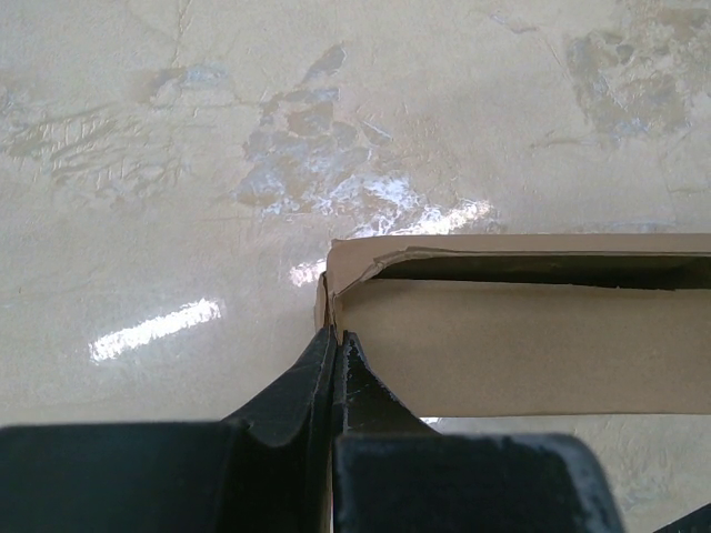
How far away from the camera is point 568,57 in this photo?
28.3cm

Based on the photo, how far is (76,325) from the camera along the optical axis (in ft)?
0.758

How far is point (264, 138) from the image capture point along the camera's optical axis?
255 millimetres

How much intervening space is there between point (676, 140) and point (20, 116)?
403 mm

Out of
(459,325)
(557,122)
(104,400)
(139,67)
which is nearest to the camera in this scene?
(459,325)

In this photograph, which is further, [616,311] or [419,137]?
[419,137]

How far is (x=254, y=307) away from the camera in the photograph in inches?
9.50

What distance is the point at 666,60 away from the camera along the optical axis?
28.9 centimetres

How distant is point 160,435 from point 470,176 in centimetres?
25.5

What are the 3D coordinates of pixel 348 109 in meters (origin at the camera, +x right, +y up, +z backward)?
(-0.009, 0.098, -0.263)

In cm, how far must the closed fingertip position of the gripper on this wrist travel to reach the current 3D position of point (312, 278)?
10.2

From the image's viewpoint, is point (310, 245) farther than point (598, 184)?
No

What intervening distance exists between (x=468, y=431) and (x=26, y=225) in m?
0.271

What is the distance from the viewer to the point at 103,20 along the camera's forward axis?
0.839ft

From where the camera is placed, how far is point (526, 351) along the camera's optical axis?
16.7cm

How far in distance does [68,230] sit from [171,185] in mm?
61

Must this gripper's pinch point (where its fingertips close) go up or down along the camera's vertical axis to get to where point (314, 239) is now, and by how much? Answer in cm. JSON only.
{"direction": "up", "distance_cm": 4.2}

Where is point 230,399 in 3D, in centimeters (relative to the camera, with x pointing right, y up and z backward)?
(-7.1, -7.0, -23.3)

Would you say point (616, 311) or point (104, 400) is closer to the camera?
point (616, 311)

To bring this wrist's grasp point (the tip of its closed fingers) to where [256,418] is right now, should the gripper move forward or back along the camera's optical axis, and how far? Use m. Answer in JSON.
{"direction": "back", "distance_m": 0.071}

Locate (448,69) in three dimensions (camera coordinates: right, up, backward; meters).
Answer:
(0.054, 0.127, -0.273)

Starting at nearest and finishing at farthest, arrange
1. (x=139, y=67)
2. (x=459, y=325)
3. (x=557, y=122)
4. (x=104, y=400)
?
(x=459, y=325), (x=104, y=400), (x=139, y=67), (x=557, y=122)

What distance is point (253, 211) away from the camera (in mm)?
249

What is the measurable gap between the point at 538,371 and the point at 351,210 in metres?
0.137

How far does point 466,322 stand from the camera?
16.7 centimetres

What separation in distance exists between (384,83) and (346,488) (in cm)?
27.1

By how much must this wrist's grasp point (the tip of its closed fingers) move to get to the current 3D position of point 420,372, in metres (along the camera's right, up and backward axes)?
(0.029, -0.013, -0.011)
